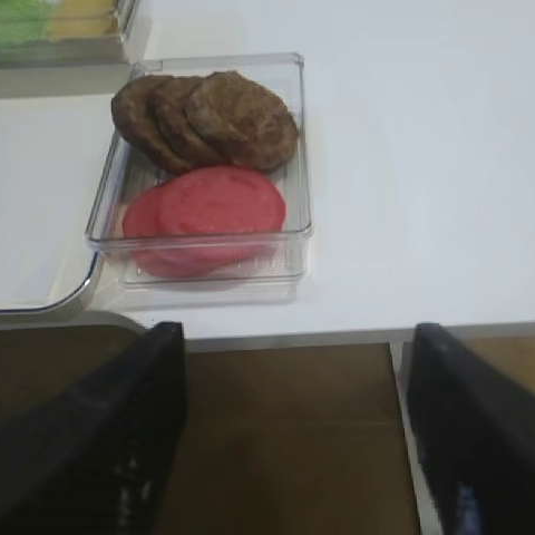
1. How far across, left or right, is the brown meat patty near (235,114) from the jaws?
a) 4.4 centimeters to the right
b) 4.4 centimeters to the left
b
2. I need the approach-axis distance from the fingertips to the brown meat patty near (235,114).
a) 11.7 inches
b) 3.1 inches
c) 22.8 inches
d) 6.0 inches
a
